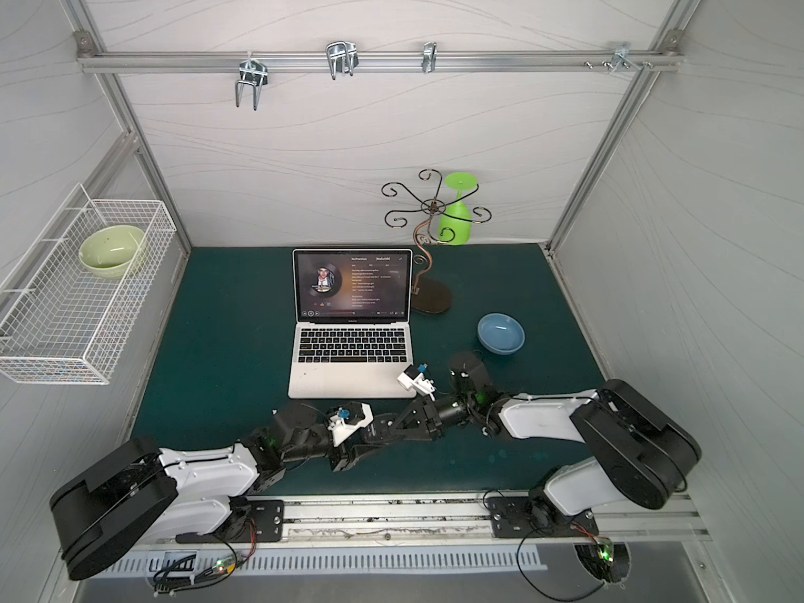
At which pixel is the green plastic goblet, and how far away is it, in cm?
(455, 225), 96.9 cm
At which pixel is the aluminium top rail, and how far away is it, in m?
(88, 60), 0.780 m
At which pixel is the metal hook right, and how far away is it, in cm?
(623, 48), 78.0 cm
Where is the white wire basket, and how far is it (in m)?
(68, 309), 0.696 m
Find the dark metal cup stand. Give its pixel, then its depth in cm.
(430, 296), 107.3 cm
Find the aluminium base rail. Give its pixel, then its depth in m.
(361, 520), 0.764 m
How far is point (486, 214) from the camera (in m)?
0.837
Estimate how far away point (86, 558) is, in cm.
40.2
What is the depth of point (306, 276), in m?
1.005
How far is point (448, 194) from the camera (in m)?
0.918
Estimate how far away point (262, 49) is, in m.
0.818
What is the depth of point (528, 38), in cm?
81.5
